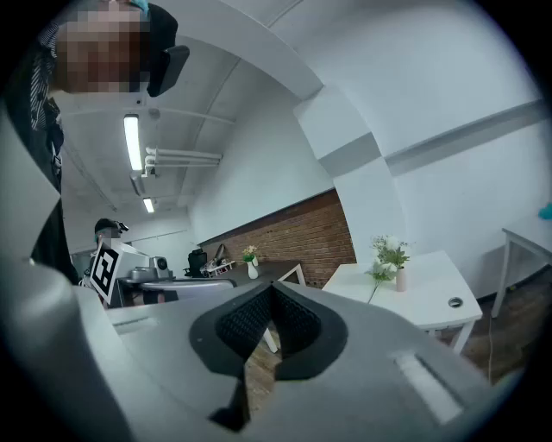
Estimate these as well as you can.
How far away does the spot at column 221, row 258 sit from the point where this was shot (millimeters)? about 2807 millimeters
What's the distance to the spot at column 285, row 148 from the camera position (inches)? about 49.2 inches
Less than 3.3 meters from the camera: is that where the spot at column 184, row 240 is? no
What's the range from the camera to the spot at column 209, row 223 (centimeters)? about 303.5 centimeters
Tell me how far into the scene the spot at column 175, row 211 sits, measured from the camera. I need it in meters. about 4.271 meters
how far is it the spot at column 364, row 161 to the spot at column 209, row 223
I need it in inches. about 128.1 inches
